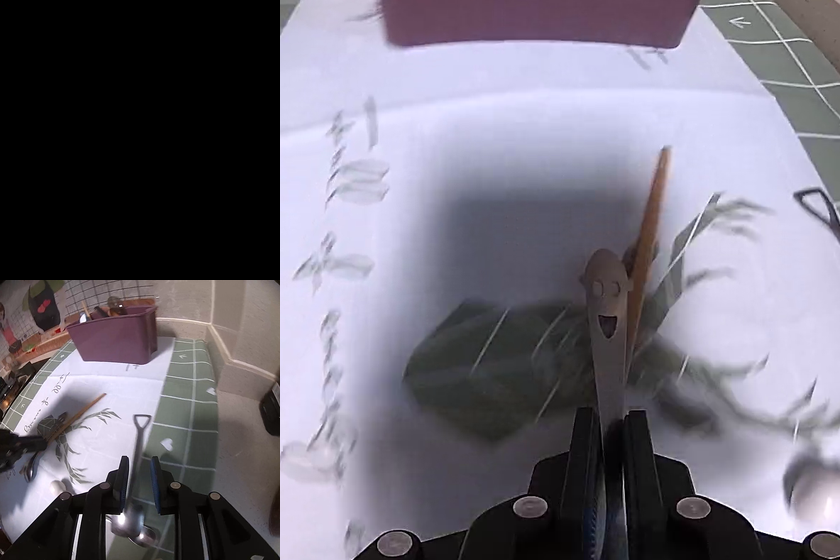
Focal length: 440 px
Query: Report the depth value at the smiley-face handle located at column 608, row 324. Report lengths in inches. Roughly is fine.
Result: 6 inches.
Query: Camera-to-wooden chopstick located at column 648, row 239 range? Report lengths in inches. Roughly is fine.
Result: 7 inches.
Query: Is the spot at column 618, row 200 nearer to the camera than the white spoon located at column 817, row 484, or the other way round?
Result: The white spoon located at column 817, row 484.
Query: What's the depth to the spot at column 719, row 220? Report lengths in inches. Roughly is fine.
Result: 7 inches.
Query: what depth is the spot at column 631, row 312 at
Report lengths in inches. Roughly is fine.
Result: 6 inches.
